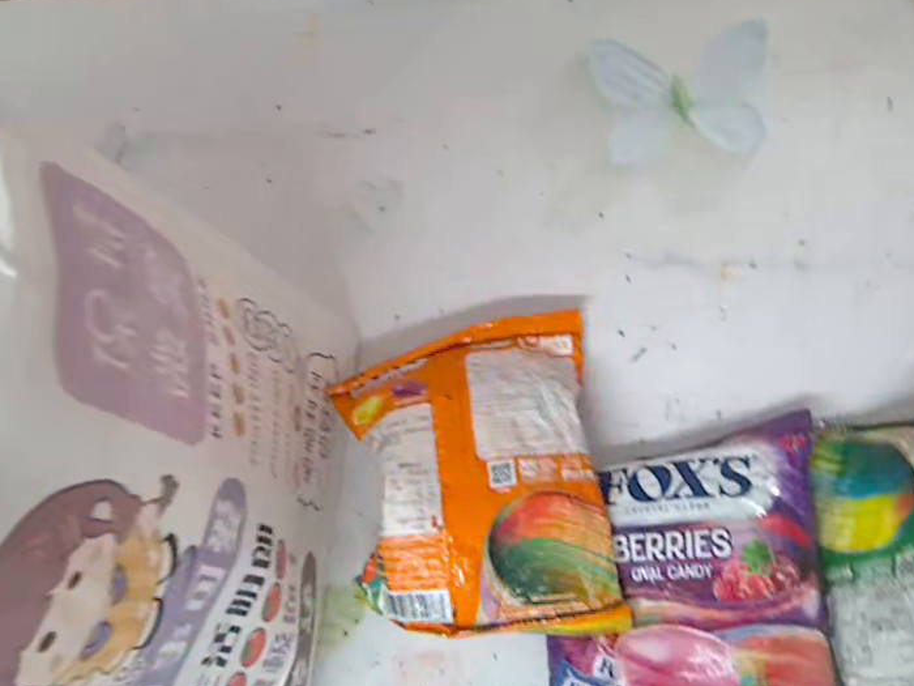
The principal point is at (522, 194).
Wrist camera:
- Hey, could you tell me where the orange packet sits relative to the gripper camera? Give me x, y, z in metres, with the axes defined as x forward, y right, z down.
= (0.387, -0.006, 0.114)
